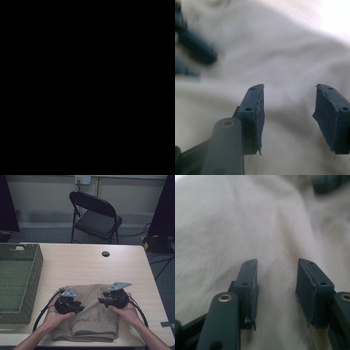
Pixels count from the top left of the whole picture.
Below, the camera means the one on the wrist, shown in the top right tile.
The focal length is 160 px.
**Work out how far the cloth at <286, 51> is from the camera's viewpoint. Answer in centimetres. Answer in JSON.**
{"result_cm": 18.2}

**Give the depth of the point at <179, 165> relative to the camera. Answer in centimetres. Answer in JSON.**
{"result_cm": 5.7}

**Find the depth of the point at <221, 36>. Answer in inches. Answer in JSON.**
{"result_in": 8.3}

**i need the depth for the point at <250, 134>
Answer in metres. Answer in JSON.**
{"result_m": 0.075}

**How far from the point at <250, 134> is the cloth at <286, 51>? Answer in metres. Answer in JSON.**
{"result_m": 0.129}

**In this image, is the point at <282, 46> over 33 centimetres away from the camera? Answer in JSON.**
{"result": false}

